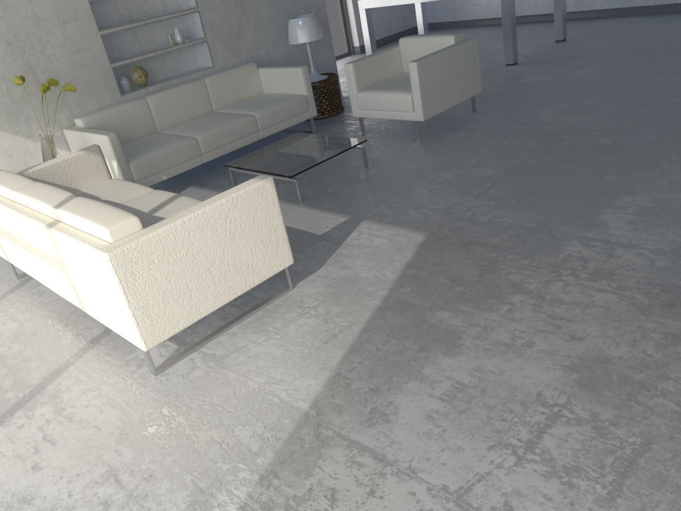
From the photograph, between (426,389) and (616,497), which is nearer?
(616,497)

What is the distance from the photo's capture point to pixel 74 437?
2236 millimetres

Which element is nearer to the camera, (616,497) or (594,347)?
(616,497)

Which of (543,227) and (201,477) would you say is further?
(543,227)

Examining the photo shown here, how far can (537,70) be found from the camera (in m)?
5.97

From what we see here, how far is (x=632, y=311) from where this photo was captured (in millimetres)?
2278

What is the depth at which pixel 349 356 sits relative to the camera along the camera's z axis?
7.74 feet

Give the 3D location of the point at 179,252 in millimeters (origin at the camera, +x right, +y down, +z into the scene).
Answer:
(-639, -13, 2389)

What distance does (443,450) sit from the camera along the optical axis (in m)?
1.85

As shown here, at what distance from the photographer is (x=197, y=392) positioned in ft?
7.68

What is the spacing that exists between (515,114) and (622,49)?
2.17 metres

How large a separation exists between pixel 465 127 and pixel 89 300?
320 centimetres

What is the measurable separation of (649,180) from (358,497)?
8.13 feet

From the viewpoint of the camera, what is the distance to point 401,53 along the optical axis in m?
5.14

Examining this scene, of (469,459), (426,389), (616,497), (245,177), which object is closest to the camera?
(616,497)

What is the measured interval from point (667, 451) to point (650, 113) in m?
3.22

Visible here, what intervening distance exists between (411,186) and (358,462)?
2277 mm

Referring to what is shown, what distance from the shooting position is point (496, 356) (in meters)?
2.20

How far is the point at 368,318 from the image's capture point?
8.46 ft

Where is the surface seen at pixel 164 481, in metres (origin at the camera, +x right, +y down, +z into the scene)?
(-0.57, 0.73, 1.95)

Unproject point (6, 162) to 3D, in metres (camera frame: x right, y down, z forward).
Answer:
(-2.46, -0.69, 4.44)

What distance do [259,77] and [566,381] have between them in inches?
172

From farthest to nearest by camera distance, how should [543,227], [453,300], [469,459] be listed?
1. [543,227]
2. [453,300]
3. [469,459]
